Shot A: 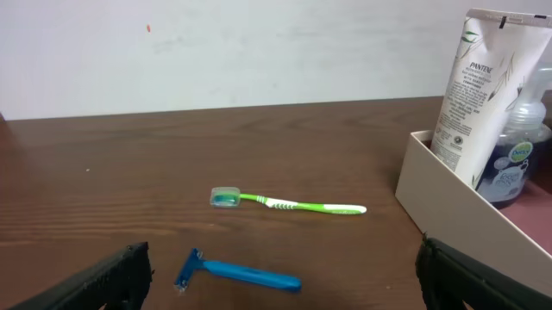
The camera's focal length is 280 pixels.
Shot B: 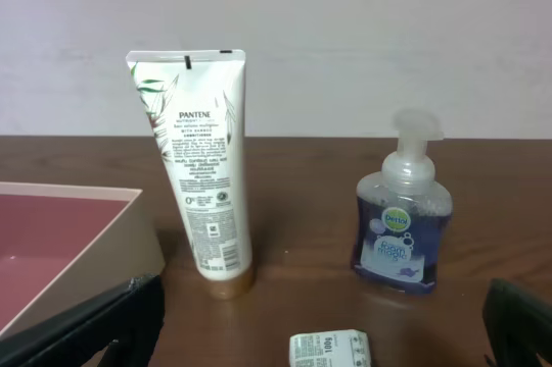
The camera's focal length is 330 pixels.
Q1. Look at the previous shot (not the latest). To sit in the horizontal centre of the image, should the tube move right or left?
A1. left

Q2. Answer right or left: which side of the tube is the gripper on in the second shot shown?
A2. right

